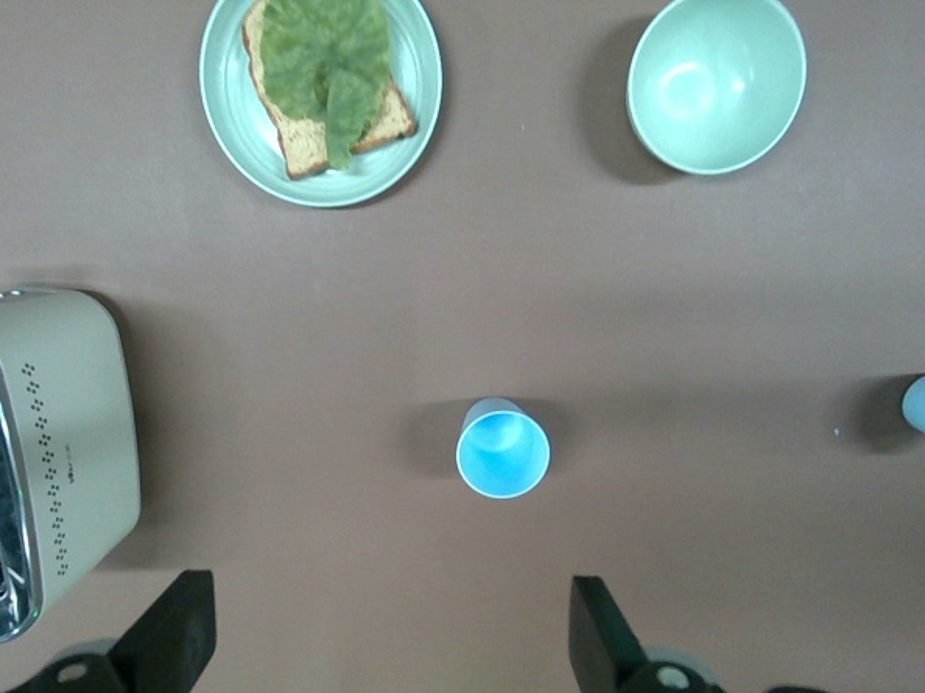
(1) gripper axis vs the blue cup seen at (505, 450): inside 0.05m? True or false?
Solution: False.
(2) distance from camera to the toaster? Use a full sentence.
Solution: Measured from the camera, the toaster is 0.427m away.
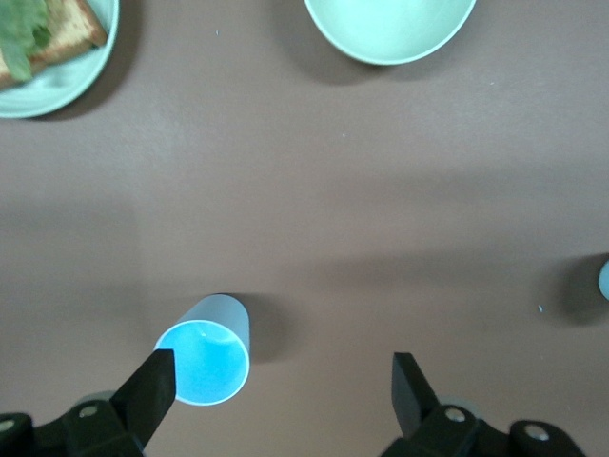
(3) distance from camera to the pale green bowl seen at (379, 32)? Use a full sentence.
Solution: Measured from the camera, the pale green bowl seen at (379, 32) is 0.312m away.
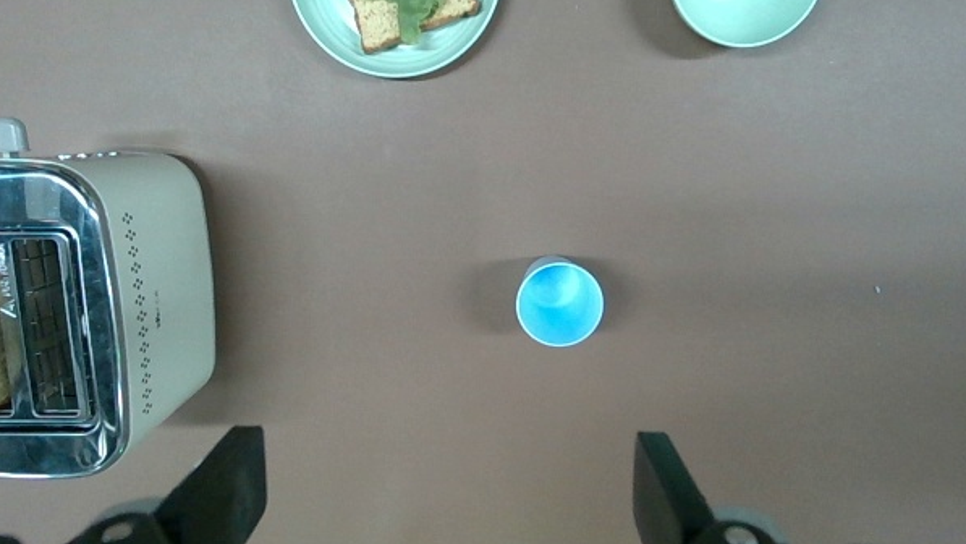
(4) distance from camera to the toaster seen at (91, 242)? Use a full sentence.
Solution: Measured from the camera, the toaster is 0.458m away.
